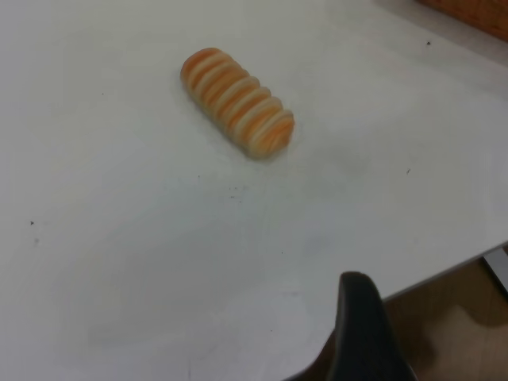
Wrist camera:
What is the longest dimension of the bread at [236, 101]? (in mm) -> 130 mm
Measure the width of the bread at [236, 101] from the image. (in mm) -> 59 mm
